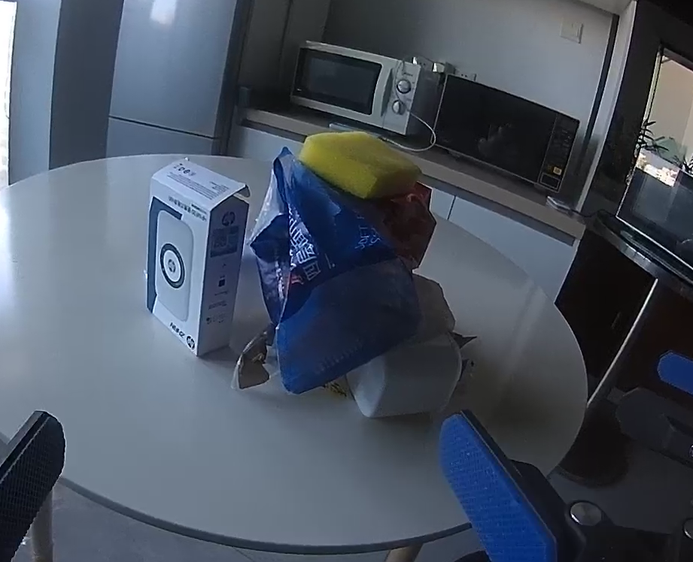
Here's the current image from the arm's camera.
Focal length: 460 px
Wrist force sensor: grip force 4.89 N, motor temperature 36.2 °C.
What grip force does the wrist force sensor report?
The reported grip force is 4.89 N.
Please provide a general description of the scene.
A round, light-coloured table stands in a kitchen area and holds a white box beside a pile of items that includes a blue plastic bag, a yellow sponge-like block and a white container. Behind the table, a counter supports a white microwave and a dark appliance, with a tall silver-grey appliance to the left. Parts of a gripper with blue and black pads are visible near the lower edge.
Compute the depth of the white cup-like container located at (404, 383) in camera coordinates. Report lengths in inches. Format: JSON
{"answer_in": 11.5}
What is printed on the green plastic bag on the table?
The bag is blue, with white characters.
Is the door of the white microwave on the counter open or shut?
Shut.
